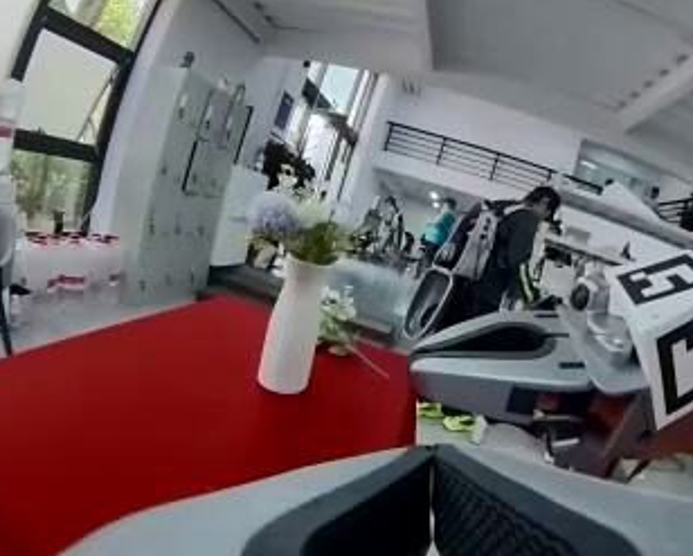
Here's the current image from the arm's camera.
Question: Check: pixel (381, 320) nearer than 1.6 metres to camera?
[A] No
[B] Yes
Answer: [A] No

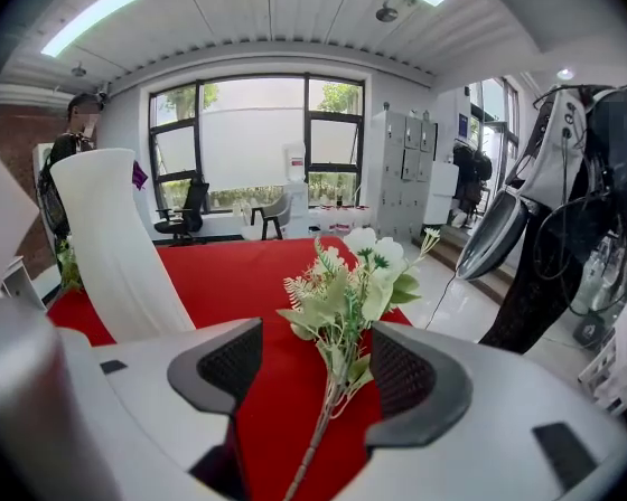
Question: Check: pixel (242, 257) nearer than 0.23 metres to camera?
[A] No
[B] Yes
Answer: [A] No

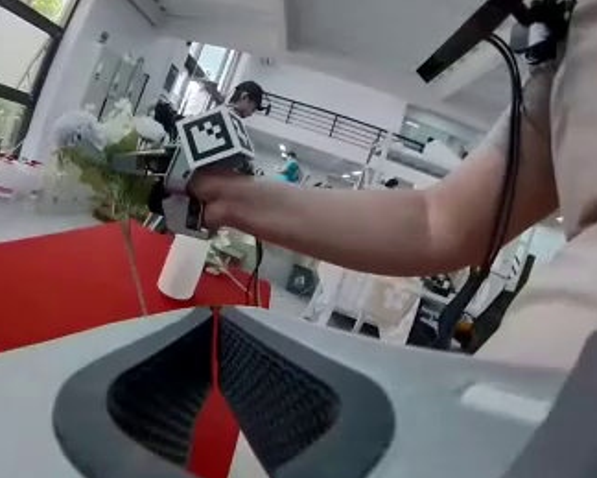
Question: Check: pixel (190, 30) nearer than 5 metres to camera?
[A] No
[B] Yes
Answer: [B] Yes

